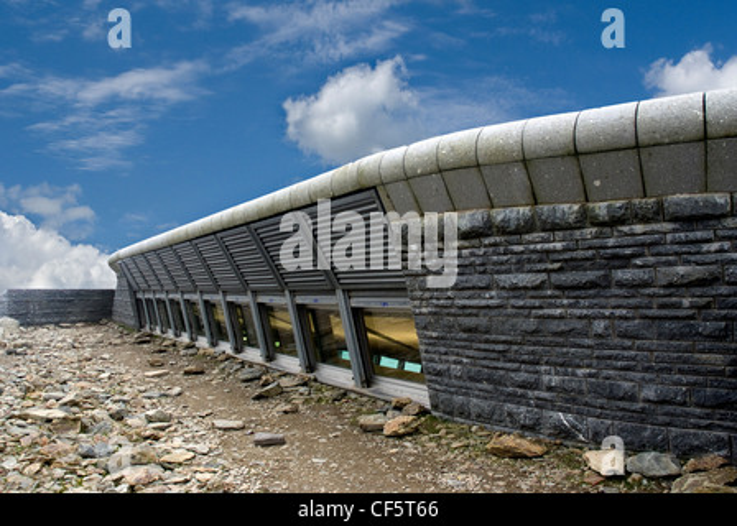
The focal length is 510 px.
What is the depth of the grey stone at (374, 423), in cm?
639.8
